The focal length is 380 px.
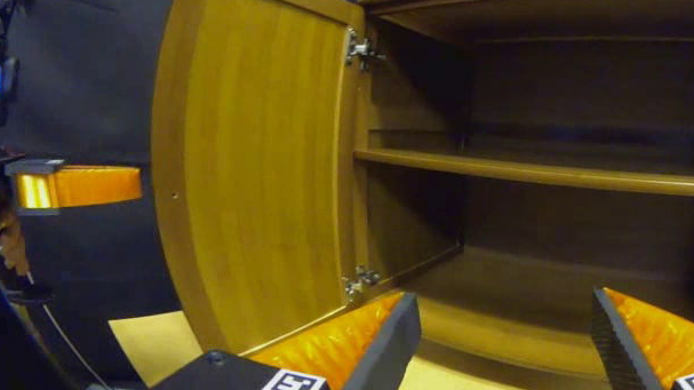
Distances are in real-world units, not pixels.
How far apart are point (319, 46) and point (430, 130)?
0.302m

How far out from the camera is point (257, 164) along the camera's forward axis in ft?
1.330

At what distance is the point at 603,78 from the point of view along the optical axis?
1.725 ft

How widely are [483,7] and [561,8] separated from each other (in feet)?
0.332

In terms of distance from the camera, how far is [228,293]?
1.312 ft

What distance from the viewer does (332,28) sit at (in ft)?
1.407

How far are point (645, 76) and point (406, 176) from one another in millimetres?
497

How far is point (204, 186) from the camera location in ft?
1.192

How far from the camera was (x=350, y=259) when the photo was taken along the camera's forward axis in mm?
548

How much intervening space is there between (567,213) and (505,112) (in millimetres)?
277

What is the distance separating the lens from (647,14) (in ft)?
0.882

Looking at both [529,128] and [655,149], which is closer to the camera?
[655,149]

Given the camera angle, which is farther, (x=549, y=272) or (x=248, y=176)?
(x=549, y=272)

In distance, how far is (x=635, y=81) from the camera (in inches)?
18.95

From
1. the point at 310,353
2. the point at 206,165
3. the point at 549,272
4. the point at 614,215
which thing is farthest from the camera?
the point at 549,272

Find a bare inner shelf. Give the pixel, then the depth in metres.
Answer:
(568, 174), 0.303 metres

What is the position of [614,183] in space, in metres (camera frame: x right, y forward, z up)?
(0.240, 0.268, 0.004)

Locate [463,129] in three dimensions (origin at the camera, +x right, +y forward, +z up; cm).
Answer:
(24.4, 73.1, 15.6)
